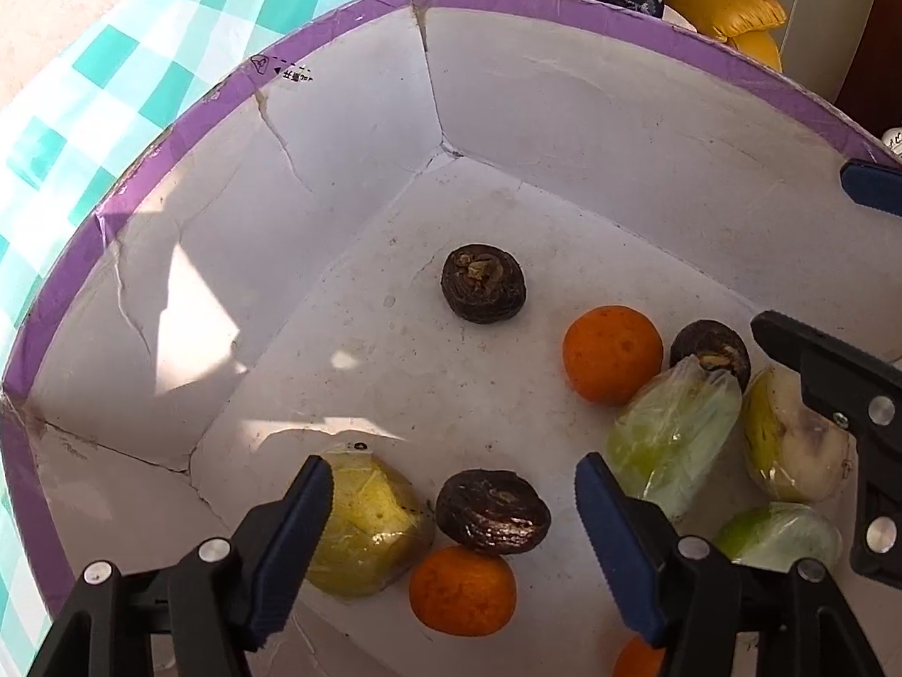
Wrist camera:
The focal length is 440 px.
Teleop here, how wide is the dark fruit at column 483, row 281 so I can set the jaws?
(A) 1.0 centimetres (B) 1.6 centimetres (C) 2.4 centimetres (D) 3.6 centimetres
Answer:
D
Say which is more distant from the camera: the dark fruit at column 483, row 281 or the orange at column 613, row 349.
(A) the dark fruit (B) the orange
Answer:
A
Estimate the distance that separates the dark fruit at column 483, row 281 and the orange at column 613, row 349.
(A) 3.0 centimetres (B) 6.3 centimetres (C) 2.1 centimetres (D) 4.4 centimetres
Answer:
B
